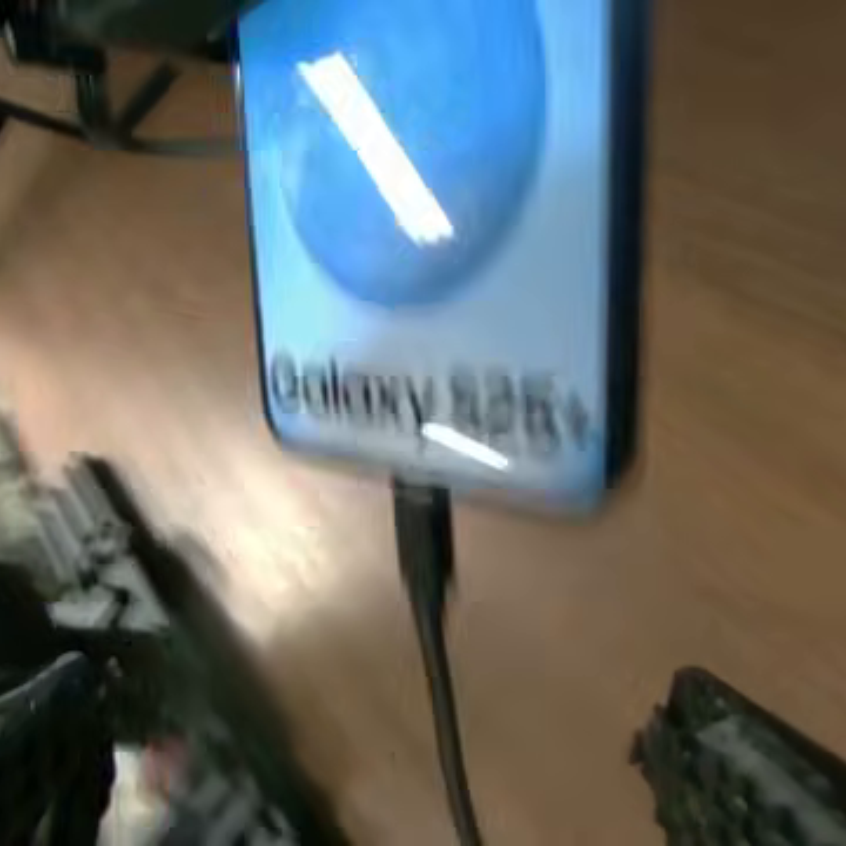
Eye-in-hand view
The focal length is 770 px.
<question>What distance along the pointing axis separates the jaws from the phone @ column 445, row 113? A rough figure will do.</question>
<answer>2 inches.</answer>
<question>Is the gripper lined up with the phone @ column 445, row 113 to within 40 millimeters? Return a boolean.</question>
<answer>False</answer>
